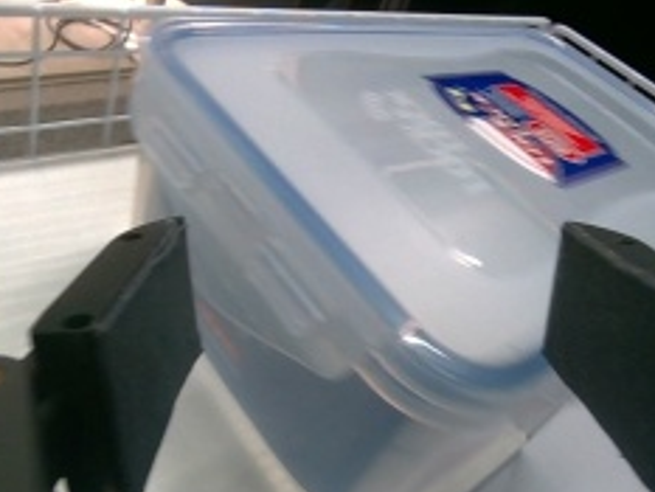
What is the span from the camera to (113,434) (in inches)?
2.83

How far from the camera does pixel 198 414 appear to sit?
0.36 meters

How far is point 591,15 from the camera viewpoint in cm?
120.2

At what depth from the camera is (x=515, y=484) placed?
422 mm

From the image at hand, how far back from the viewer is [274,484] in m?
0.35

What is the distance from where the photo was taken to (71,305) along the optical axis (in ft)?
0.25

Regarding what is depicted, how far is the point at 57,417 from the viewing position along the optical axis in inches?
2.81

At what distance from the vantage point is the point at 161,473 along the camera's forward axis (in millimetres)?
329

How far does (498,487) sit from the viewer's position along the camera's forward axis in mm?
415
